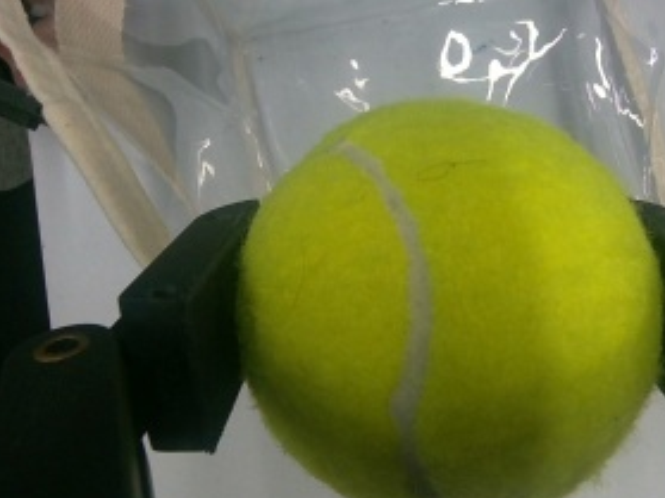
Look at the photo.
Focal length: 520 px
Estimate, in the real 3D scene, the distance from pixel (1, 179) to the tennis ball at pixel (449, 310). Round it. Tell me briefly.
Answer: approx 1.30m
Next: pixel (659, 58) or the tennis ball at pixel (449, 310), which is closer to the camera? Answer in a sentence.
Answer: It's the tennis ball at pixel (449, 310).
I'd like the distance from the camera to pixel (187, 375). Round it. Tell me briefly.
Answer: 0.08m or so.
